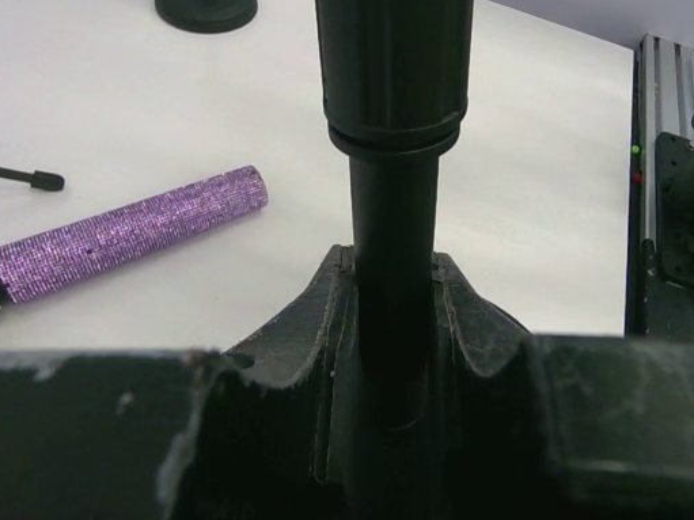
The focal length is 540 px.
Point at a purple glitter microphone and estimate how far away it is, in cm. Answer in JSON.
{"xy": [26, 269], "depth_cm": 33.8}
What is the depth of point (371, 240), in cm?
10.4
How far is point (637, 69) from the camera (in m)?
0.706
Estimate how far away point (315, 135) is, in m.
0.506
